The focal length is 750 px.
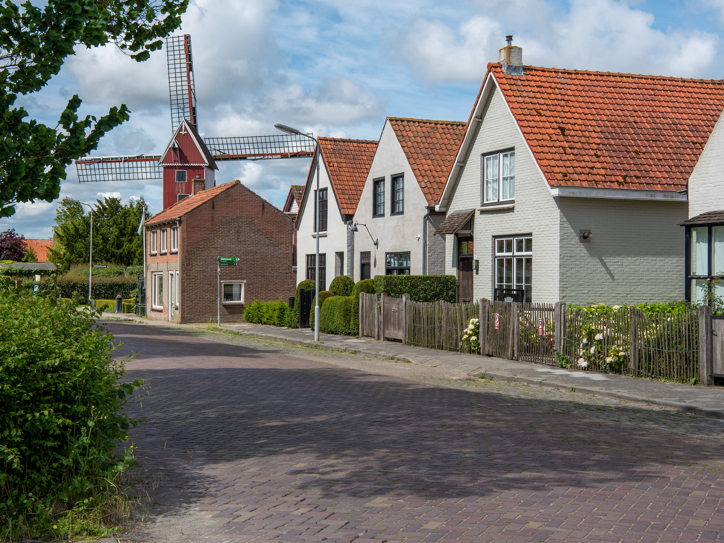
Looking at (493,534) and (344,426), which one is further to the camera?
(344,426)

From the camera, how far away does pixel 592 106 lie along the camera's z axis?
22204mm

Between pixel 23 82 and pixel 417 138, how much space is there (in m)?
23.3

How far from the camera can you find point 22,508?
5517mm

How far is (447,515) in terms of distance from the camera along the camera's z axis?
5.91 m

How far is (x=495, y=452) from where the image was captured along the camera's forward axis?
810cm

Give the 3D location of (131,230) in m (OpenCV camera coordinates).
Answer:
(-22.42, -3.98, 73.30)

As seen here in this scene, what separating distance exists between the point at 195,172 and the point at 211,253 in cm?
2221

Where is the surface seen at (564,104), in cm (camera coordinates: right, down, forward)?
(600, -494, 2204)

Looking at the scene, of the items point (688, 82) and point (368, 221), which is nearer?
point (688, 82)

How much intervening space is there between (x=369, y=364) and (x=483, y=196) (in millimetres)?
7454

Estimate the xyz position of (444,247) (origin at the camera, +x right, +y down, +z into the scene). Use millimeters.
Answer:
(2970, -848, 26797)

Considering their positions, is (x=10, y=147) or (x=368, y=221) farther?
(x=368, y=221)

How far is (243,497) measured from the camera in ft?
21.4

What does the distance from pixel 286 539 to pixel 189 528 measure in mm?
808

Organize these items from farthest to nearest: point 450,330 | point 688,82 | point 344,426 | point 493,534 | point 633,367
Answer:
1. point 688,82
2. point 450,330
3. point 633,367
4. point 344,426
5. point 493,534

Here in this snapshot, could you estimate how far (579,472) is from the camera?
7.24 m

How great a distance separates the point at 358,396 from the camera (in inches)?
490

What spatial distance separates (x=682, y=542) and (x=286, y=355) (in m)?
16.1

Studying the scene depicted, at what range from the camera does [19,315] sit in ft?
20.3

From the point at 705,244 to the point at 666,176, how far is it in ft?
13.2

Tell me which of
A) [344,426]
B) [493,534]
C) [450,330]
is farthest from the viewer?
[450,330]

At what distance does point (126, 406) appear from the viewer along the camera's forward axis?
1100 centimetres
